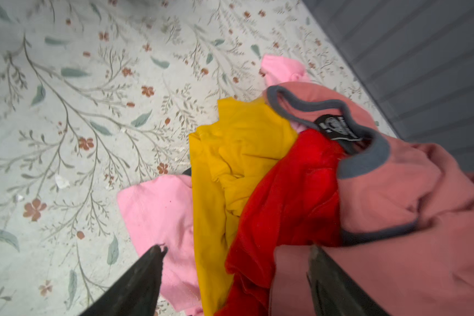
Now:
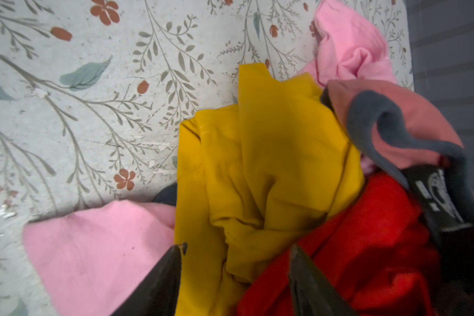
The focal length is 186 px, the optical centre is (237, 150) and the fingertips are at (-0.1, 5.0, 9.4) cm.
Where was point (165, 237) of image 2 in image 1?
[187, 193]
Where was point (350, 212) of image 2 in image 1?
[289, 151]
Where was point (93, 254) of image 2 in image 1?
[149, 209]
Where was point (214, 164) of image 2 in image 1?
[209, 148]
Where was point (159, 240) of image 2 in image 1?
[184, 195]
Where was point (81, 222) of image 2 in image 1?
[143, 189]
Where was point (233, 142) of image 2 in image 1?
[219, 137]
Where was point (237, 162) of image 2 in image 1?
[222, 145]
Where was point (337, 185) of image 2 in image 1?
[281, 141]
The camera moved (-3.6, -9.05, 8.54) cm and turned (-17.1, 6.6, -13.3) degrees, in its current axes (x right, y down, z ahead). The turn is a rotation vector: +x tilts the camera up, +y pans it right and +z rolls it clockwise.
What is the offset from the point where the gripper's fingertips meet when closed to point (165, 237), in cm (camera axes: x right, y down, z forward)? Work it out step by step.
In image 1: (187, 193)
Lens distortion: small
With the camera's turn undone = (187, 193) rotated by (17.1, -6.6, 13.3) degrees = (162, 122)
Disparity in y = 122 - 237 = -115 px
Pixels from centre = 122 - 150 = -28 px
Depth = (focal length · move down - pixels from centre · move ahead) / disparity = (186 · (-9.05) - (-28) · 8.54) / (-115) = (-1683.3 - (-239.12)) / (-115) = -1444.18 / (-115) = 12.6 cm
Right of the camera ≈ -4.8 cm
Down from the camera ≈ 5.5 cm
From the fingertips = (right, down, depth) - fingertips = (-4.8, 5.5, 12.6) - (-0.1, 5.0, 9.4) = (-4.7, 0.5, 3.2) cm
Is that point where the fingertips would close? no
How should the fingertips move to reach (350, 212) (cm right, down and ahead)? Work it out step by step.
In image 1: (289, 151)
Lens distortion: small
With the camera's turn undone = (289, 151) rotated by (17.1, -6.6, 13.3) degrees = (273, 105)
Disparity in y = 105 - 212 = -107 px
Pixels from centre = 105 - 150 = -45 px
Depth = (focal length · move down - pixels from centre · move ahead) / disparity = (186 · (-9.05) - (-45) · 8.54) / (-107) = (-1683.3 - (-384.3)) / (-107) = -1299 / (-107) = 12.1 cm
Right of the camera ≈ 7.4 cm
Down from the camera ≈ 3.8 cm
From the fingertips = (right, down, depth) - fingertips = (7.4, 3.8, 12.1) - (-0.1, 5.0, 9.4) = (7.5, -1.2, 2.7) cm
Is that point where the fingertips would close? no
